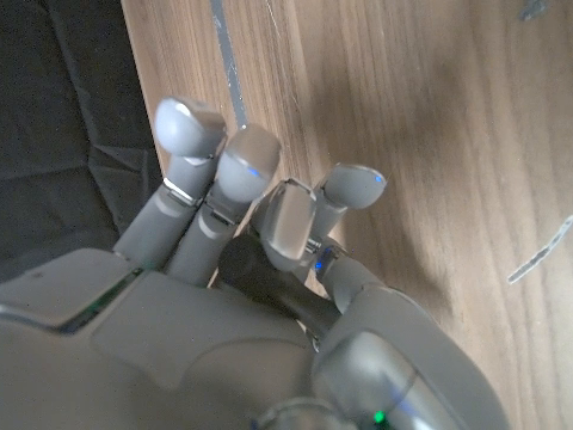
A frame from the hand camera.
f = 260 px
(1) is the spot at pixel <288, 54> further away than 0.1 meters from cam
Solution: yes
